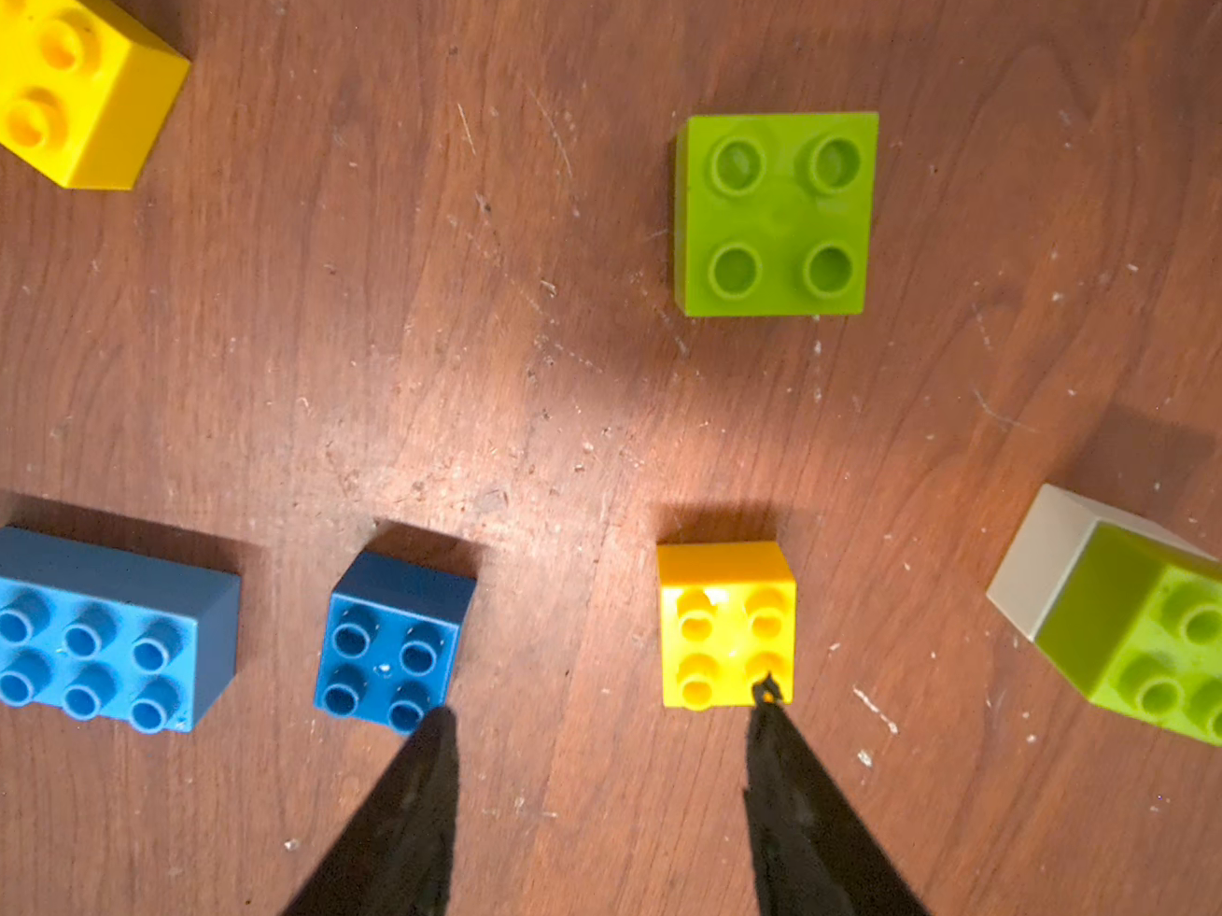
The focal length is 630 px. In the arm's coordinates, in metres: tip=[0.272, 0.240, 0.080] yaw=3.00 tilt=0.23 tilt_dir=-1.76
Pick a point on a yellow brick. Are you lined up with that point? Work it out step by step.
Yellow brick: at (45, 63)
Where the gripper would land: (623, 535)
Error right in the image ~ -0.111 m
Error up in the image ~ 0.100 m
Image right, in the arm's axes = (cos(yaw), sin(yaw)) = (cos(3.00), sin(3.00)) = (-0.990, 0.141)
Image up, in the arm's axes = (-sin(yaw), cos(yaw)) = (-0.141, -0.990)
Move = error right * image right + error up * image up = -0.111 * (-0.990, 0.141) + 0.100 * (-0.141, -0.990) = (0.096, -0.115) m
Target = tip + move = (0.272, 0.240) + (0.096, -0.115) = (0.368, 0.125) m
Length of the move = sqrt(0.096**2 + (-0.115)**2) = 0.150 m
Lined up (within 0.02 m)? 0.150 >= 0.02, so no
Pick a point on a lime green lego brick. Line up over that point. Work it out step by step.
Lime green lego brick: at (773, 176)
Where the gripper would land: (623, 535)
Error right in the image ~ 0.024 m
Error up in the image ~ 0.079 m
Image right, in the arm's axes = (cos(yaw), sin(yaw)) = (cos(3.00), sin(3.00)) = (-0.990, 0.141)
Image up, in the arm's axes = (-sin(yaw), cos(yaw)) = (-0.141, -0.990)
Move = error right * image right + error up * image up = 0.024 * (-0.990, 0.141) + 0.079 * (-0.141, -0.990) = (-0.035, -0.075) m
Target = tip + move = (0.272, 0.240) + (-0.035, -0.075) = (0.237, 0.165) m
Length of the move = sqrt((-0.035)**2 + (-0.075)**2) = 0.083 m
Lined up already (within 0.02 m)? 0.083 >= 0.02, so no
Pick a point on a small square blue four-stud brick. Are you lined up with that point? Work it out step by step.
Small square blue four-stud brick: at (400, 604)
Where the gripper would land: (623, 535)
Error right in the image ~ -0.053 m
Error up in the image ~ -0.010 m
Image right, in the arm's axes = (cos(yaw), sin(yaw)) = (cos(3.00), sin(3.00)) = (-0.990, 0.141)
Image up, in the arm's axes = (-sin(yaw), cos(yaw)) = (-0.141, -0.990)
Move = error right * image right + error up * image up = -0.053 * (-0.990, 0.141) + (-0.010) * (-0.141, -0.990) = (0.054, 0.002) m
Target = tip + move = (0.272, 0.240) + (0.054, 0.002) = (0.326, 0.242) m
Length of the move = sqrt(0.054**2 + 0.002**2) = 0.054 m
Lined up (within 0.02 m)? 0.054 >= 0.02, so no
